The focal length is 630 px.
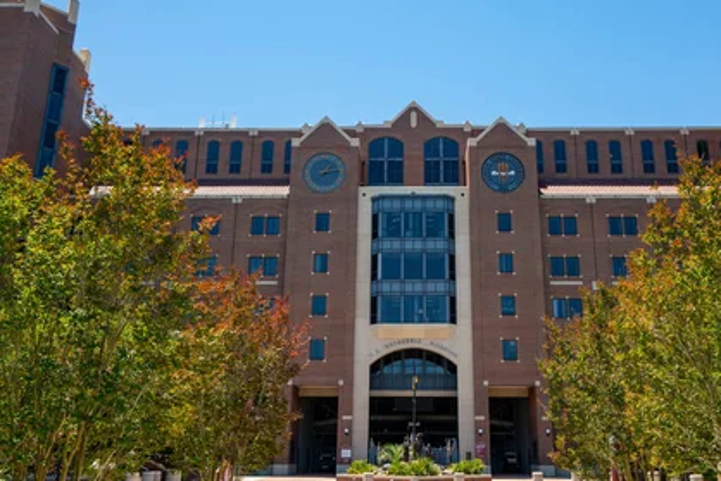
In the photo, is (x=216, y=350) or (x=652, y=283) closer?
(x=652, y=283)

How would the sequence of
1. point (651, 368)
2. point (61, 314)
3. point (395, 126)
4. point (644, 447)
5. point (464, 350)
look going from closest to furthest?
point (61, 314), point (651, 368), point (644, 447), point (464, 350), point (395, 126)

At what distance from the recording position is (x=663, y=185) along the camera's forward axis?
55723mm

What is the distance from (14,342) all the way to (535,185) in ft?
161

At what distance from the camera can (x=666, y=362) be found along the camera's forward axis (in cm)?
917

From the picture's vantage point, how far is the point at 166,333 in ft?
29.7

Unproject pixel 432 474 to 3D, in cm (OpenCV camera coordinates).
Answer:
(418, 1364, 3624)

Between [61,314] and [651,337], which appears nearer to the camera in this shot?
[61,314]

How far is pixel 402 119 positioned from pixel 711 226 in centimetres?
5115

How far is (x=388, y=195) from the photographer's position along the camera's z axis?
177 ft

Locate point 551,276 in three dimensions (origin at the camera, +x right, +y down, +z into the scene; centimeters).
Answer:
(1572, 298, 5115)

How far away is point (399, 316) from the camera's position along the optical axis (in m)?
50.5

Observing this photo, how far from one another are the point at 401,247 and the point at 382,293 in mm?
4234

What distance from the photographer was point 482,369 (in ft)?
159

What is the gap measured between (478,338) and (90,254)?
142 feet

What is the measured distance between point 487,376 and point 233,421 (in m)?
36.9

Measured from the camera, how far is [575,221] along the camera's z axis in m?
52.5

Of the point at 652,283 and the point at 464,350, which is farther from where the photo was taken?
the point at 464,350

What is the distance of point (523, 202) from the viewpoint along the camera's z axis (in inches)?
2072

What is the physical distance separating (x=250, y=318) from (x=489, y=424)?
37.9 m

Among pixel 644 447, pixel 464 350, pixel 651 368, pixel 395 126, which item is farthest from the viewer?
pixel 395 126

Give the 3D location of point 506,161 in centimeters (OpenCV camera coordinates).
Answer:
(1258, -682, 5404)

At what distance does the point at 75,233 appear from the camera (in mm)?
9063
